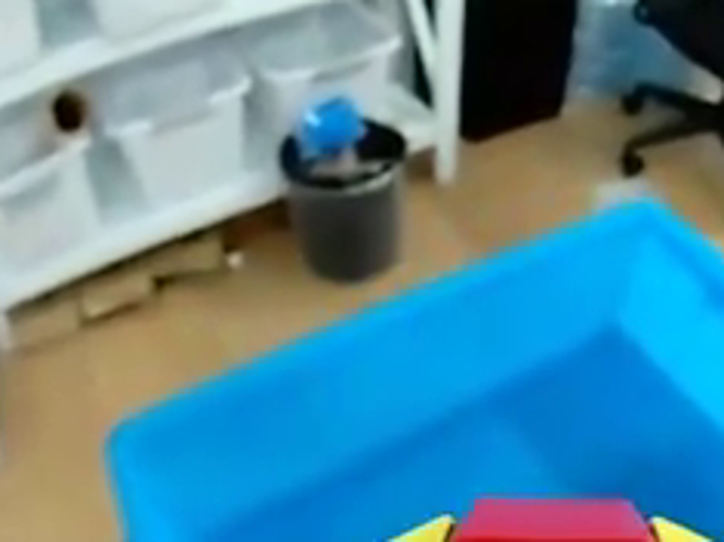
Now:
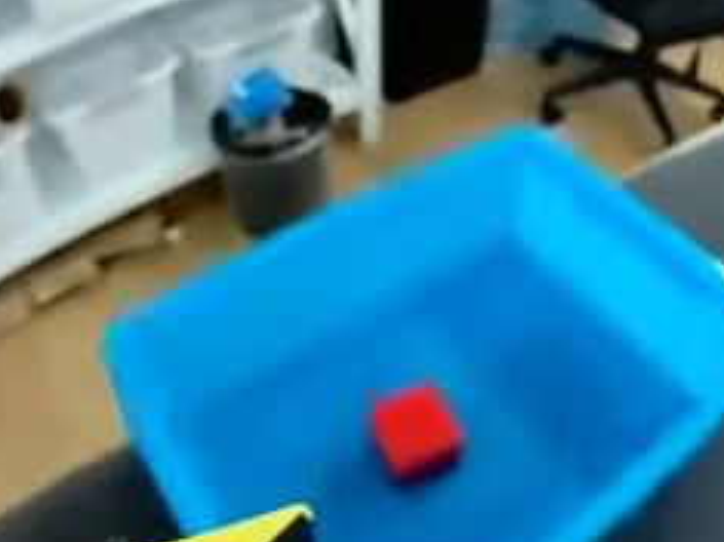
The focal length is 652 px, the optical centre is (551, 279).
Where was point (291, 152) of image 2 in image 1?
[362, 186]
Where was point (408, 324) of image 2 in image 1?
[494, 429]
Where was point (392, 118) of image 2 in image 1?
[469, 158]
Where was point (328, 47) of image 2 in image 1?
[405, 80]
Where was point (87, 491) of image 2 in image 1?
out of view
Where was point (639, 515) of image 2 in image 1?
out of view
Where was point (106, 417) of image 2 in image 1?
hidden
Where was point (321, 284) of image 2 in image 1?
[395, 382]
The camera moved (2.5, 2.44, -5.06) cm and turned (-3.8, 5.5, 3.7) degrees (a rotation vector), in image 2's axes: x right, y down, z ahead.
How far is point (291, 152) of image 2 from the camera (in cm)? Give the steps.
Match in image 1: (362, 186)
Lens distortion: too large to triangulate
Depth ≈ 114.3 cm
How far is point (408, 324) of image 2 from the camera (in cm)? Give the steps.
Match in image 1: (494, 429)
Lens distortion: small
With the camera's turn undone = (494, 429) rotated by (3.8, -5.5, -3.7) degrees = (440, 391)
Parallax in y = 391 − 324 = 67 px
Pixels from centre = 391 − 279 = 112 px
Depth = (focal length × move down − pixels from centre × move ahead) ÷ parallax = (652 × 2.44 − 112 × (-5.06)) ÷ 67 = (1590.88 − (-566.72)) ÷ 67 = 2157.6 ÷ 67 = 32.2 cm
